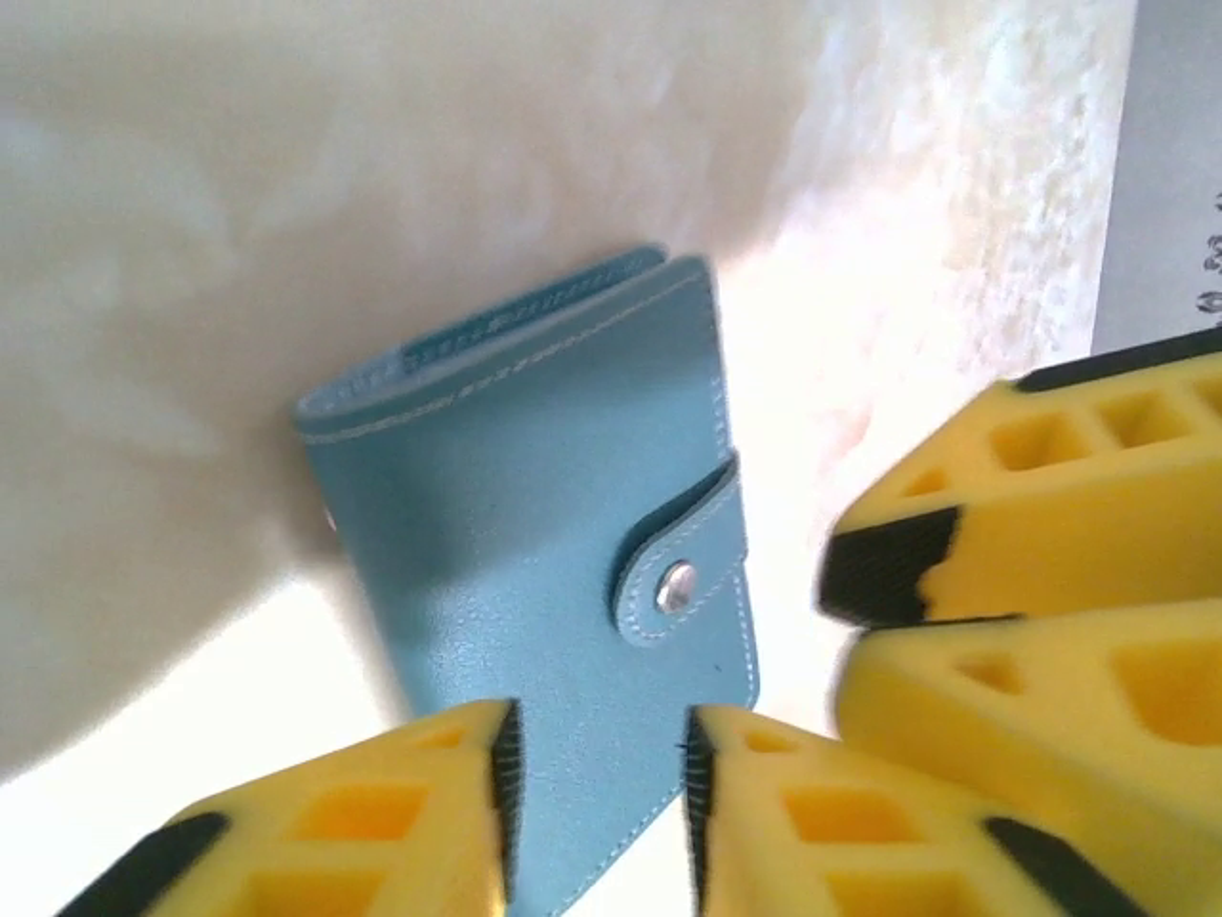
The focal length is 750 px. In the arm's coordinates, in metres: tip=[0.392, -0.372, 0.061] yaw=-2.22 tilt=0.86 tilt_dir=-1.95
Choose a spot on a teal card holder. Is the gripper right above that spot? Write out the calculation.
Teal card holder: pixel (527, 467)
Going straight down, the gripper lands at: (476, 669)
Offset right in the image ≈ 0.009 m
Offset up in the image ≈ 0.029 m
Image right, in the arm's axes = (cos(yaw), sin(yaw)) = (cos(-2.22), sin(-2.22)) = (-0.605, -0.797)
Image up, in the arm's axes = (-sin(yaw), cos(yaw)) = (0.797, -0.605)
Move = offset right * image right + offset up * image up = 0.009 * (-0.605, -0.797) + 0.029 * (0.797, -0.605) = (0.018, -0.025) m
Goal = tip + move = (0.392, -0.372) + (0.018, -0.025) = (0.410, -0.397) m
Length of the move = sqrt(0.018^2 + (-0.025)^2) = 0.031 m
Lined up (within 0.02 m)? 0.031 >= 0.02, so no
